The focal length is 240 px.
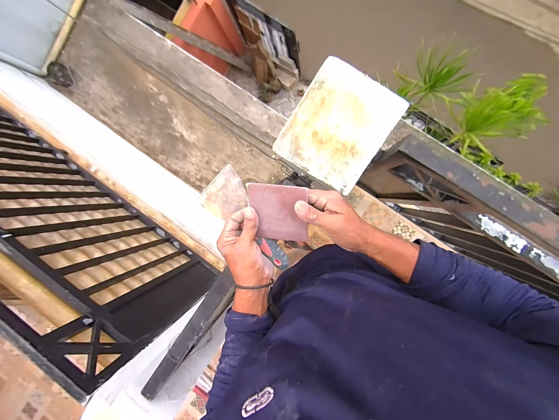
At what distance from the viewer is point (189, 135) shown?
7.584 feet

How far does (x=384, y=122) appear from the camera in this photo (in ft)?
1.41

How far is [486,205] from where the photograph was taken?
0.43m

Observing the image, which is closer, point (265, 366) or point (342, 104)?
point (265, 366)

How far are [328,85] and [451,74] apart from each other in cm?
233.2

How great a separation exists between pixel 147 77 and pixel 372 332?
2851 mm

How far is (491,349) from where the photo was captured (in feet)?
0.67

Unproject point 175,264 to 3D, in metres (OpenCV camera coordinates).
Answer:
(-0.565, 0.294, 1.328)

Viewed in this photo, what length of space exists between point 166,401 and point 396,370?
0.63m

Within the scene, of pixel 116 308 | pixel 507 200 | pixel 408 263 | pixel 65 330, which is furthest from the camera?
pixel 116 308

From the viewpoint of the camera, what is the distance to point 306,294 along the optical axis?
0.39 metres

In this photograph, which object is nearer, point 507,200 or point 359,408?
point 359,408

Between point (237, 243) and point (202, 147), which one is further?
point (202, 147)

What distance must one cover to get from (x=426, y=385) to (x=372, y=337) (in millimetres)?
65

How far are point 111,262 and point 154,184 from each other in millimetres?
1009

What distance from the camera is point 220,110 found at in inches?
89.92

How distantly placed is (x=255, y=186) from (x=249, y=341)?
0.24 meters

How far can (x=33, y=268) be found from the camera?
802 mm

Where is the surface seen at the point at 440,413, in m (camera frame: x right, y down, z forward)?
(0.110, 0.139, 0.167)

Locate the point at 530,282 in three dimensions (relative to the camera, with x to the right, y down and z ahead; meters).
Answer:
(0.797, 0.231, 0.778)

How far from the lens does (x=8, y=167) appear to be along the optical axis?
3.903 feet

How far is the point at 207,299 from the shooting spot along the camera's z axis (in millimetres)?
519

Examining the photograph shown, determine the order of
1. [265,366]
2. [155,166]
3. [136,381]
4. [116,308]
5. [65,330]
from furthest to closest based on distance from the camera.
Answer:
1. [155,166]
2. [116,308]
3. [65,330]
4. [136,381]
5. [265,366]
